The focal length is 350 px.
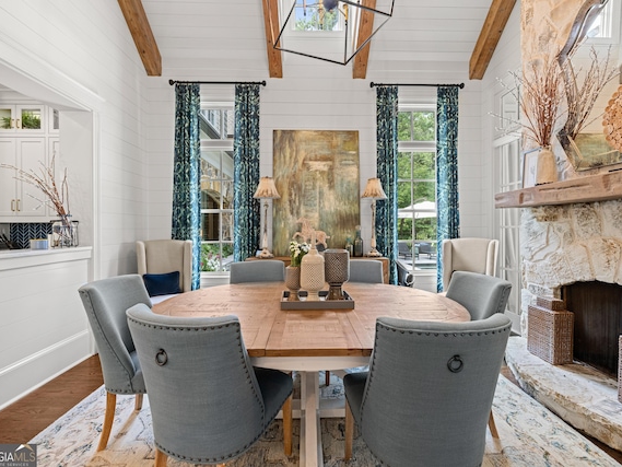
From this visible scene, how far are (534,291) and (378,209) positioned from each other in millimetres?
2000

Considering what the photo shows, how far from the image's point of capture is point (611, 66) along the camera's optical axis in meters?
2.16

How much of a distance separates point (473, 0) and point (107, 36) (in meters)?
4.05

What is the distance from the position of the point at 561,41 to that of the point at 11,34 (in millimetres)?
3865

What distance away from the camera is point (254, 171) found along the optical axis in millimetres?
4408

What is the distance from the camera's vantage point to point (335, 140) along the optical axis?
14.6 feet

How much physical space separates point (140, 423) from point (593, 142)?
3324 millimetres

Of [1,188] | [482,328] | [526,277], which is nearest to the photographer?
[482,328]

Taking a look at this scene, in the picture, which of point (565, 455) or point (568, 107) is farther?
point (568, 107)

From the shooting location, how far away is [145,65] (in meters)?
4.36

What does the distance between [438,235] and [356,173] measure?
1.32m

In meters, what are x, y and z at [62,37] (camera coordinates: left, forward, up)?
(2.07, 2.95, 1.63)

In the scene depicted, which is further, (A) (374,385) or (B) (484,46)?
(B) (484,46)

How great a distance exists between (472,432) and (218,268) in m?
4.04

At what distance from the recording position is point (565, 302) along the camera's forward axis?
2580 millimetres

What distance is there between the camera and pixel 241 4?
13.3 feet

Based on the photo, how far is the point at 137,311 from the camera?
127 centimetres

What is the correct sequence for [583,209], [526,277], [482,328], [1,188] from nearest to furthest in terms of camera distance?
[482,328] → [583,209] → [526,277] → [1,188]

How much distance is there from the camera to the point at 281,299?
1.97m

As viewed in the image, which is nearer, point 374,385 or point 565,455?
point 374,385

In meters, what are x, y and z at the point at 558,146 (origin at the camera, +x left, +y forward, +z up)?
(-1.81, 2.54, 0.64)

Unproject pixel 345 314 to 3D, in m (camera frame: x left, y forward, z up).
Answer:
(-0.17, 1.70, -0.39)

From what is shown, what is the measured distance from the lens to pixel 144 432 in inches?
79.1
